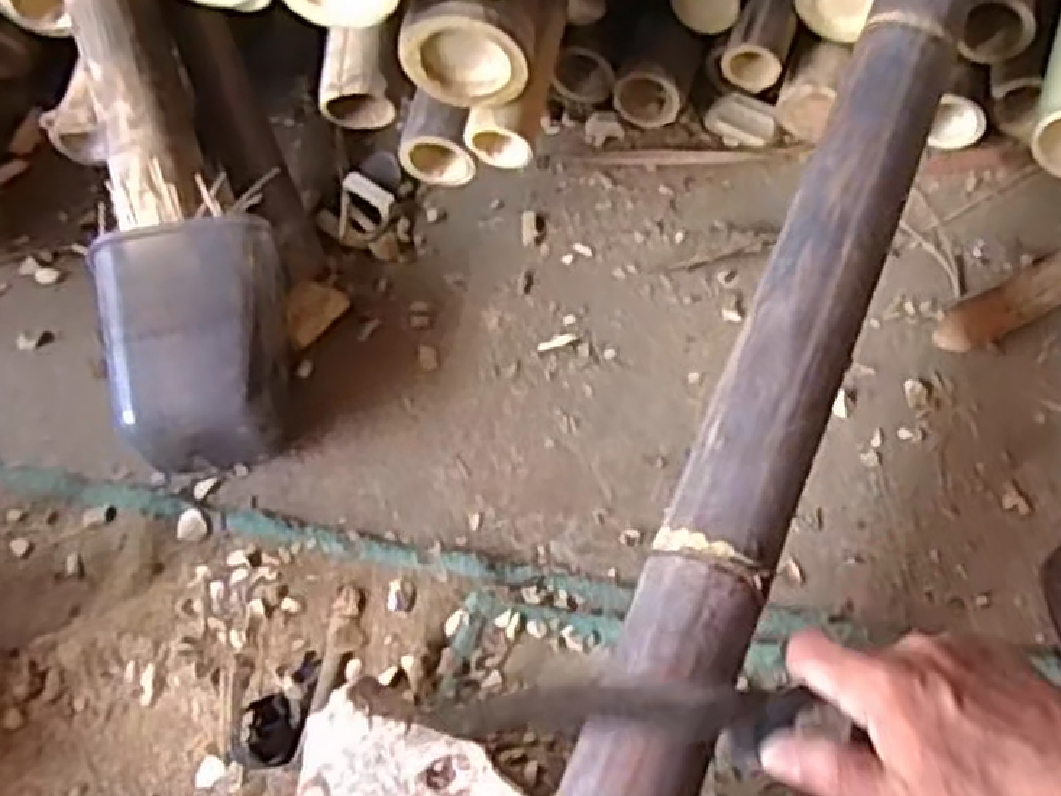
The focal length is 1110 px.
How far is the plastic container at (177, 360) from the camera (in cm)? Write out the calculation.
Opposite edges: (190, 219), (188, 474)
Physical size ~ 15.9 cm
Size in pixels = sqrt((190 - 188)**2 + (474 - 219)**2) = 255 px
Distance = focal length * physical size / size in pixels = 1110 * 15.9 / 255 = 69.2 cm
